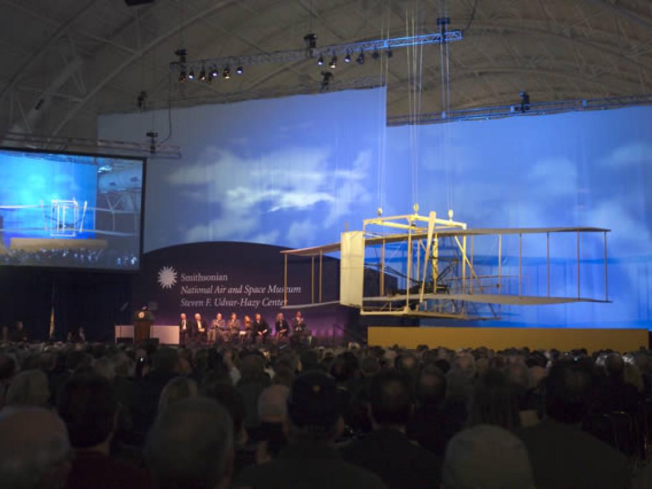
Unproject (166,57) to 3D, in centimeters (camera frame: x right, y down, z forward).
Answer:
(-505, -594, 2342)

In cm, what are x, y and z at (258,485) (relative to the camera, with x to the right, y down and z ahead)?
(-20, 70, 215)

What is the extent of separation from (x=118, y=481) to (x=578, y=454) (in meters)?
1.56

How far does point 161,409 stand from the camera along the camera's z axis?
3234mm

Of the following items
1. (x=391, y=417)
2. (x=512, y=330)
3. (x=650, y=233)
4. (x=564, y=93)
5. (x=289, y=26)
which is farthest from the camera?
(x=564, y=93)

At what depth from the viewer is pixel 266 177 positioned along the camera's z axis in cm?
2248

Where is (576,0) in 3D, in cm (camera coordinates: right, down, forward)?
(736, -717, 2177)

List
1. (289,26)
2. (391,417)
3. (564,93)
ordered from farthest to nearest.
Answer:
(564,93)
(289,26)
(391,417)

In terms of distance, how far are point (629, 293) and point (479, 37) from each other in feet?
33.9

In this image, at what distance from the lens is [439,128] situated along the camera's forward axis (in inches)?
859

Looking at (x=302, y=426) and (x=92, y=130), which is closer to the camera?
(x=302, y=426)

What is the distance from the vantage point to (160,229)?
23.0 m

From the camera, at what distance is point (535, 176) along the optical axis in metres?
20.8

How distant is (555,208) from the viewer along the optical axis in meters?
20.5

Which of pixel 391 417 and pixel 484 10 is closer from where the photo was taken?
pixel 391 417

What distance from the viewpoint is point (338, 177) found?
21.4 meters

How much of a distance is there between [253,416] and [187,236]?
59.7ft

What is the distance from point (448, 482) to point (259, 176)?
21.4 m

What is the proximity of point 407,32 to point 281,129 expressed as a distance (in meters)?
5.00

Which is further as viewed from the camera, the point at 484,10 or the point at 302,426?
the point at 484,10

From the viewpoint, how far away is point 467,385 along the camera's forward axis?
4949mm

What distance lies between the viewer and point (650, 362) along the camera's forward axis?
7.68 meters

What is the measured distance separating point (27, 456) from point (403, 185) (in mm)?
20389
